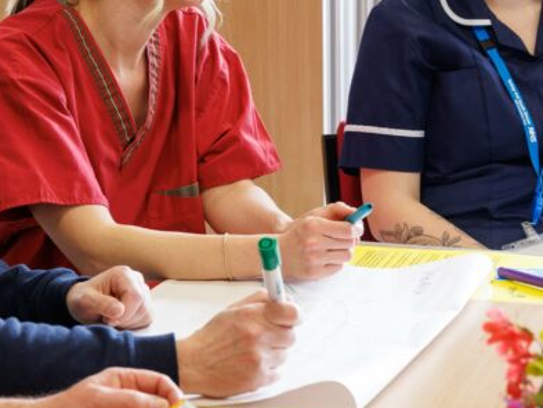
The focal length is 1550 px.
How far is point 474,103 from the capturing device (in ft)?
8.73

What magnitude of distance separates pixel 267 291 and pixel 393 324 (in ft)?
0.75

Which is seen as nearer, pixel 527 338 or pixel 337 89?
pixel 527 338

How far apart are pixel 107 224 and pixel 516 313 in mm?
605

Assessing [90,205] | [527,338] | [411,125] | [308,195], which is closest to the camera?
[527,338]

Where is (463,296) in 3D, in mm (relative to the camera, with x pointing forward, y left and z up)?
(1833, -223, -108)

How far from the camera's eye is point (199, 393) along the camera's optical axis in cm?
154

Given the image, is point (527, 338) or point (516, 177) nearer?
point (527, 338)

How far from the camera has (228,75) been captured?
2.50 meters

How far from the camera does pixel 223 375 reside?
1.52 m

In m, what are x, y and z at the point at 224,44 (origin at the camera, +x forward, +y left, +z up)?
(2.55, 0.08, 0.26)

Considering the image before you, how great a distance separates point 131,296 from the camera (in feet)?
5.81

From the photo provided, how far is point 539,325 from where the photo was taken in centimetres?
175

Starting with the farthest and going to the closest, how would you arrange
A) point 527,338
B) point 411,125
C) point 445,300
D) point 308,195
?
point 308,195 → point 411,125 → point 445,300 → point 527,338

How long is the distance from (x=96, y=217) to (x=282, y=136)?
1.27 metres

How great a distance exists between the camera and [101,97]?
2.31 meters

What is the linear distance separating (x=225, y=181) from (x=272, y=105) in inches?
37.0

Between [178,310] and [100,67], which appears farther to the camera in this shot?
[100,67]

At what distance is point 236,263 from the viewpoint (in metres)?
1.95

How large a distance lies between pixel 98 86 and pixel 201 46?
0.24m

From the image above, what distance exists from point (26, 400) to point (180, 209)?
100 centimetres

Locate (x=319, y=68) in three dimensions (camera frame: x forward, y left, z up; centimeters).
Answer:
(334, -10, 29)

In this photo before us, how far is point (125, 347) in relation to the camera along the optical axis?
1580 millimetres
